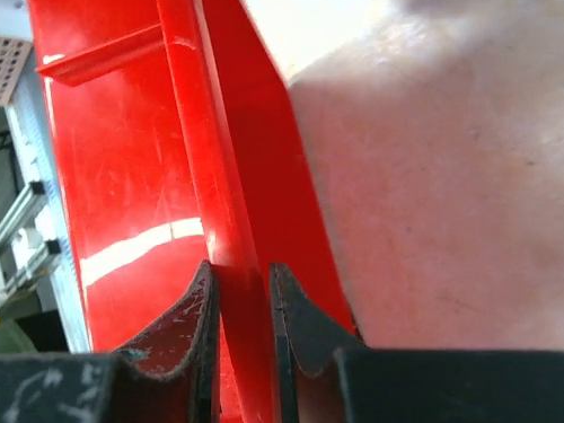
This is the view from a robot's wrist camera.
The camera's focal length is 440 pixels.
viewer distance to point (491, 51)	0.317 m
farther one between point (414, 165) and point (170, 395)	point (414, 165)
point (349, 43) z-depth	0.389 m
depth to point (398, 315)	0.385 m
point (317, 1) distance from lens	0.406 m
